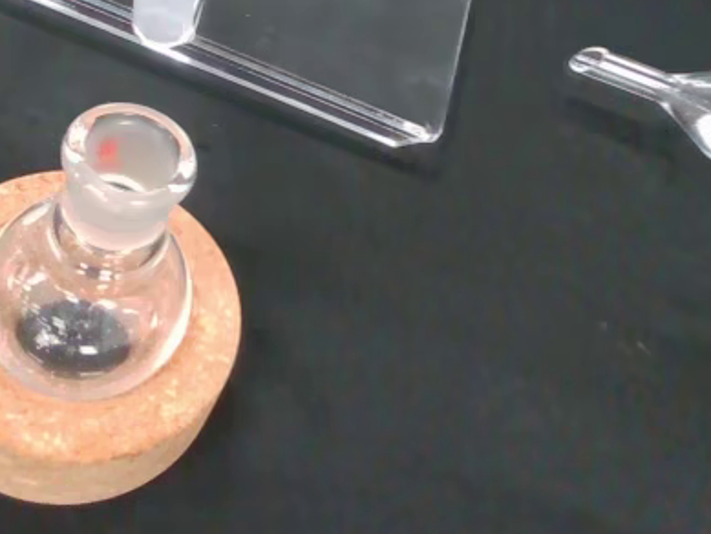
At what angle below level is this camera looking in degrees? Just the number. 54
